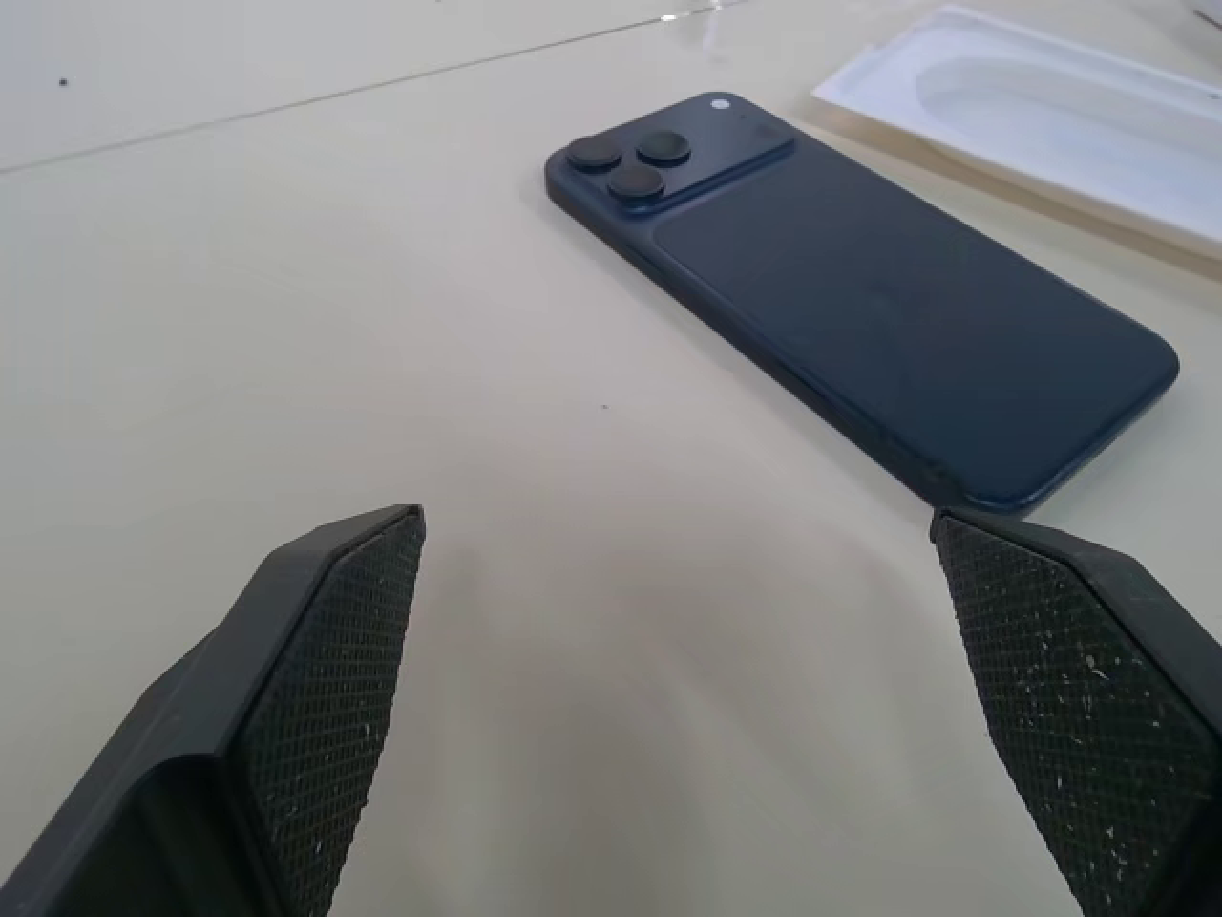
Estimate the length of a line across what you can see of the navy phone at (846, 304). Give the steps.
Physical size ≈ 15.7 cm
Edge pixels: (570, 145), (1099, 450)
Apparent size = √((1099 - 570)² + (450 - 145)²) = 611 px
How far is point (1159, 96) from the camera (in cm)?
25.5
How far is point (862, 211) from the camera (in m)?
0.204
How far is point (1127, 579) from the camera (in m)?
0.071
